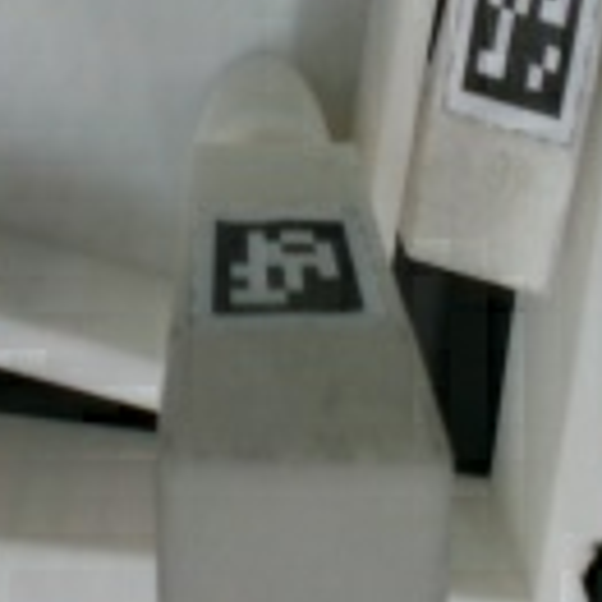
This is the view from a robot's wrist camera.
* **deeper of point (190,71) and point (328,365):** point (190,71)
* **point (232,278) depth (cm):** 10.0
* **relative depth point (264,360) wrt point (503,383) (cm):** -10.5
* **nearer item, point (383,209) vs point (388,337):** point (388,337)
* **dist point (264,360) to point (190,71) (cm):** 8.6
